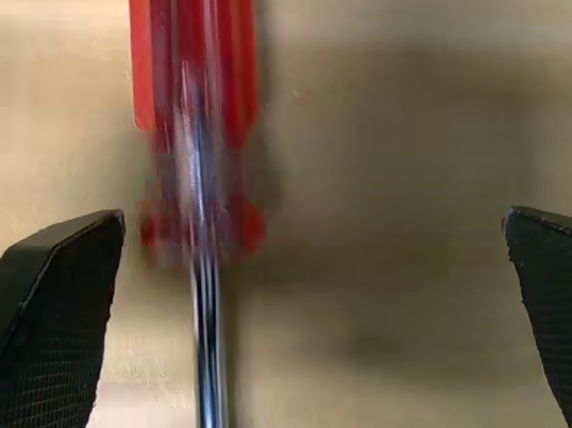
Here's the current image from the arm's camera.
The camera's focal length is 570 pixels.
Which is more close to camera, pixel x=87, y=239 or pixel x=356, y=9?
pixel x=87, y=239

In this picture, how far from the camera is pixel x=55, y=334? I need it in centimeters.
7.3 centimeters

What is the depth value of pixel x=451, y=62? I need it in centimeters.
12.9 centimeters

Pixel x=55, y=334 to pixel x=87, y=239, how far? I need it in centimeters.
1.7 centimeters

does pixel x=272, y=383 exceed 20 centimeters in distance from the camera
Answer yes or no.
no

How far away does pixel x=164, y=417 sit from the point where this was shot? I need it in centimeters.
11.7 centimeters

